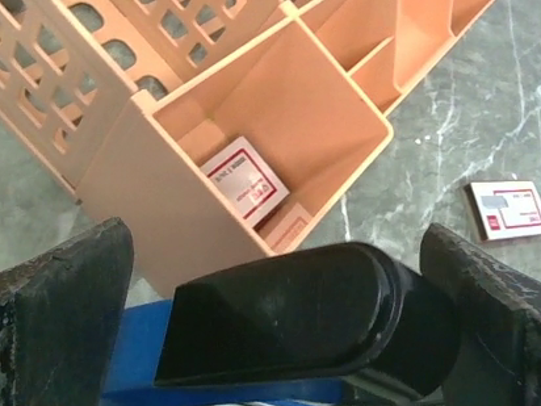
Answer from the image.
Between the point at [184, 166] and the point at [229, 313], the one closer to the camera is the point at [229, 313].
Between the point at [365, 270] and the point at [116, 298], the one closer to the camera is the point at [365, 270].
Between the point at [327, 334] and the point at [173, 313], the one closer to the camera is the point at [327, 334].
As far as I can tell, the point at [92, 310] is 12.4 centimeters from the camera.
A straight line from the point at [116, 298] to the point at [229, 313] would be 3.2 centimeters long.
The Euclidean distance from the point at [92, 310] to the point at [365, 270] measures 6.0 centimeters.
